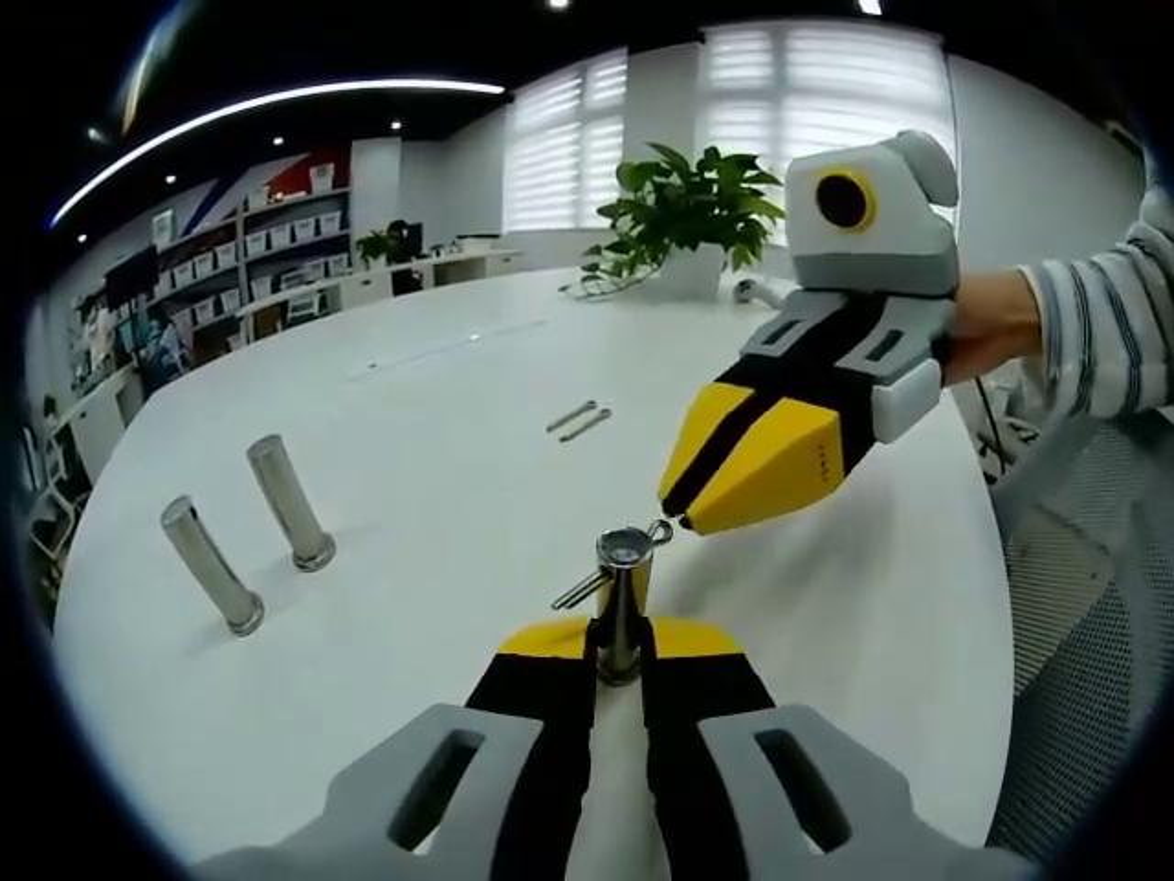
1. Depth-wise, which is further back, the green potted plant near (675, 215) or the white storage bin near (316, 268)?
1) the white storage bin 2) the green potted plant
1
